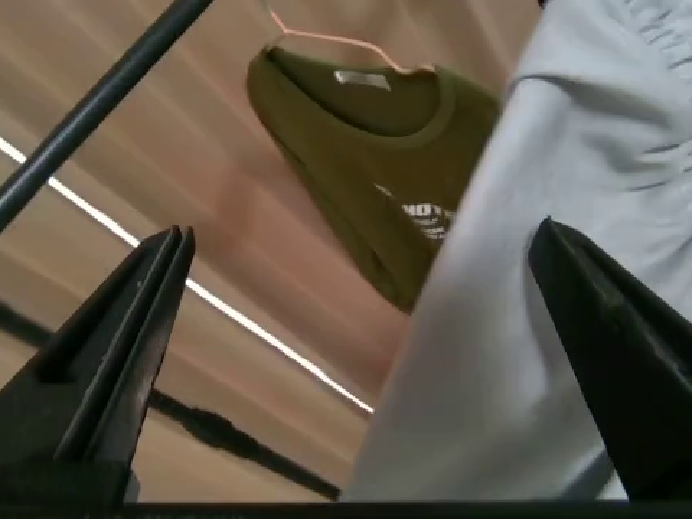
the spot at (338, 278) depth (from camera):
85.7 cm.
lens-to-spot at (192, 369) distance:
72.6 cm.
depth reading for the spot at (3, 110):
51.3 cm.
the spot at (146, 186) camera distance:
61.7 cm.
the spot at (348, 424) distance to camera:
93.9 cm.
the spot at (198, 398) camera depth:
75.3 cm.
the spot at (232, 228) distance from the spot at (338, 278):
23.6 cm.
estimated 3D distance, the spot at (146, 186) to the spot at (3, 110):
17.6 cm.
